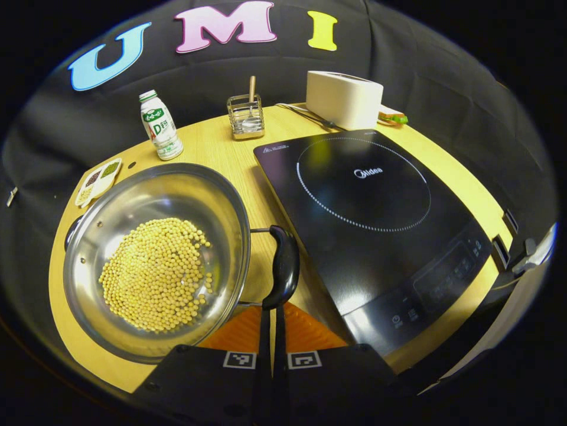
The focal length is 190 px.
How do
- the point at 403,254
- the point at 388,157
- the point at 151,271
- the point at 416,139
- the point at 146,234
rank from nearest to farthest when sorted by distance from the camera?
the point at 403,254, the point at 151,271, the point at 146,234, the point at 388,157, the point at 416,139

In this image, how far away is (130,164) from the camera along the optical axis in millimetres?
390

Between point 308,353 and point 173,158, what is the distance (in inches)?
18.98

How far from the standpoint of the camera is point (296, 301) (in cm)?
18.4

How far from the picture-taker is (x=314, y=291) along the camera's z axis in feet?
0.621

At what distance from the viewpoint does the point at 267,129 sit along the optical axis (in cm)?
44.3

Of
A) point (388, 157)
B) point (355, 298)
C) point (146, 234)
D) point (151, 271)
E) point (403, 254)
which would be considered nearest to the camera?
point (355, 298)

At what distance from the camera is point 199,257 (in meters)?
0.212

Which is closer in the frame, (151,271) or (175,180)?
(151,271)

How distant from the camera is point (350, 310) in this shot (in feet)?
0.451

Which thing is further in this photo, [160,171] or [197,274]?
[160,171]

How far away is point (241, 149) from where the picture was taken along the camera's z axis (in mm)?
391

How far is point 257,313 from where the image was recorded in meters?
0.113

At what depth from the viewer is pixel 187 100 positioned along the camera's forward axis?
0.498 metres

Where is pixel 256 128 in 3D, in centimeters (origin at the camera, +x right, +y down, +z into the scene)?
(-5.9, -22.4, 39.6)

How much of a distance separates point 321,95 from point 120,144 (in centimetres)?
70.7

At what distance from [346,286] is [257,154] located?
0.779ft

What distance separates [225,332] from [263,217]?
194 mm

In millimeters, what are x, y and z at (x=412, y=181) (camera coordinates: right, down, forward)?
(190, -52, 228)

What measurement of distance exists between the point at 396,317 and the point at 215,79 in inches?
32.10

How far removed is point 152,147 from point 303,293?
58.2 cm

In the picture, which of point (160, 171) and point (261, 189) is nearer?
point (160, 171)

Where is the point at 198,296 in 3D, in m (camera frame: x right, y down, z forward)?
(-0.096, 0.108, 0.181)
